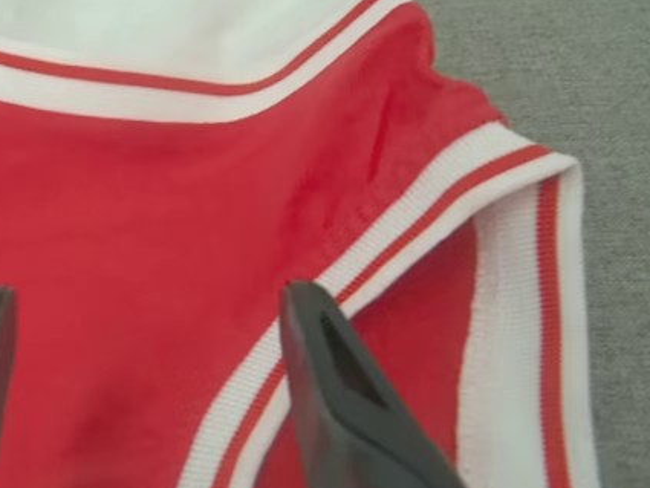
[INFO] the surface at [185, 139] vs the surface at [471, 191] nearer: The surface at [471, 191].
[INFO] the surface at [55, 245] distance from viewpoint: 6.4 inches.
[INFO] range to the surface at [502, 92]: 8.1 inches.
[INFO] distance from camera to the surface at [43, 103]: 7.1 inches.
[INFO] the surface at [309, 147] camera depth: 6.7 inches.
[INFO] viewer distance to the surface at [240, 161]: 7.0 inches.
